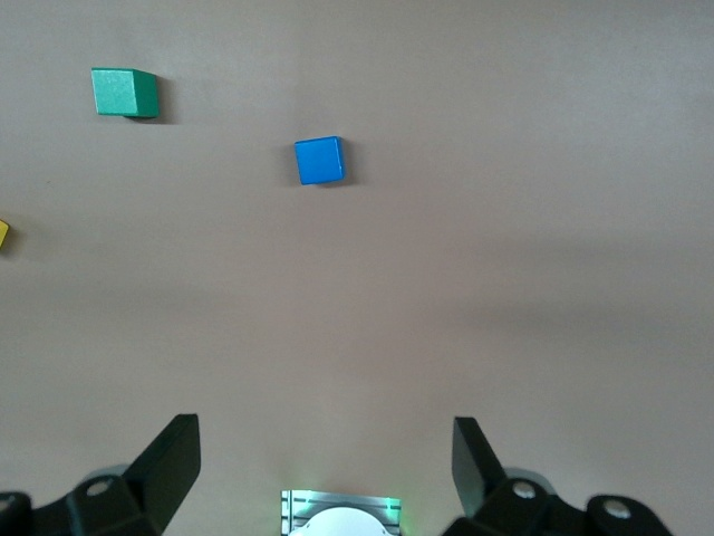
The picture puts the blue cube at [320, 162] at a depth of 50 centimeters.
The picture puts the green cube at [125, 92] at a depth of 48 centimeters.
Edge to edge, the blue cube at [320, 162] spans 5 centimeters.
